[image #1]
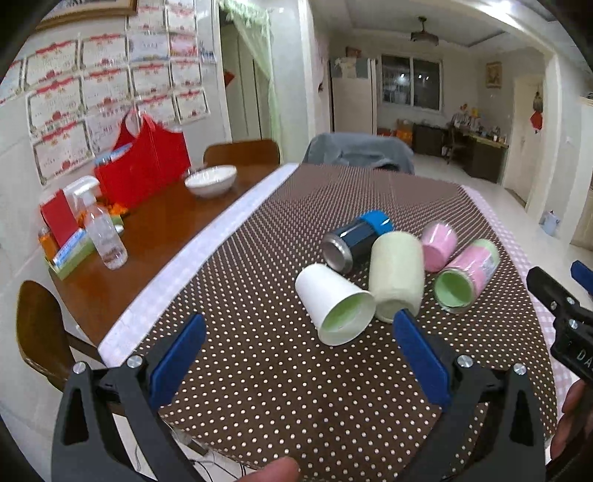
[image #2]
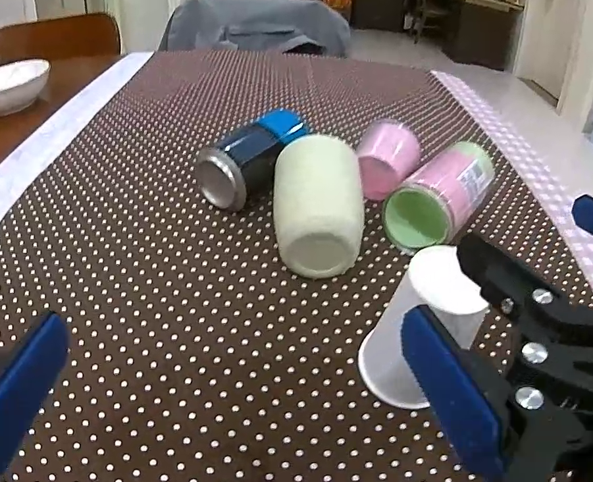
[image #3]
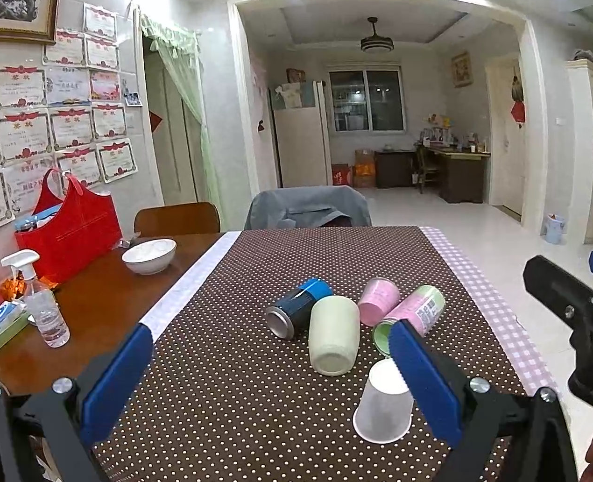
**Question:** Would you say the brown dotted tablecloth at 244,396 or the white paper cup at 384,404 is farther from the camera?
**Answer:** brown dotted tablecloth

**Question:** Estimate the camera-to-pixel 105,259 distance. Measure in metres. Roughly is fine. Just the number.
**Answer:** 0.86

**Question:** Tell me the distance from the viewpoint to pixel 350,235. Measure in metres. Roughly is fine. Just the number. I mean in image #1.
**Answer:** 0.32

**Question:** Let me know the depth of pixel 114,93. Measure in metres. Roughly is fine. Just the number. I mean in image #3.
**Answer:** 1.14

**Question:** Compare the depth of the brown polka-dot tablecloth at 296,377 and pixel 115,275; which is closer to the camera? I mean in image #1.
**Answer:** brown polka-dot tablecloth at 296,377

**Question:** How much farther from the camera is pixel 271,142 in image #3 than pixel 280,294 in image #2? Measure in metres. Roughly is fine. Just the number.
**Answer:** 3.20

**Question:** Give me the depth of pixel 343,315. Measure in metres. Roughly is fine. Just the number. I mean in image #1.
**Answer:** 0.25

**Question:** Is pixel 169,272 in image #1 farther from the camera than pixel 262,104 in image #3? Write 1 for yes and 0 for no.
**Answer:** 0

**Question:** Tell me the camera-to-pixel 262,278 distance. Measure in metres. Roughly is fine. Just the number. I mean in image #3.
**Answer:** 0.66

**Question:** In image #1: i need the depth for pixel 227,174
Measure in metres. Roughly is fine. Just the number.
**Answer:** 0.68

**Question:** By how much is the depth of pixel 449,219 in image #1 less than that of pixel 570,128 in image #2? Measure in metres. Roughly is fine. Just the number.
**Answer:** 2.14

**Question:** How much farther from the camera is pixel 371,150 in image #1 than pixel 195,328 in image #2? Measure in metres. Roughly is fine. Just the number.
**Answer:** 0.65

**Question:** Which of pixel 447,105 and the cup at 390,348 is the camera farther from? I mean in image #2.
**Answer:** pixel 447,105

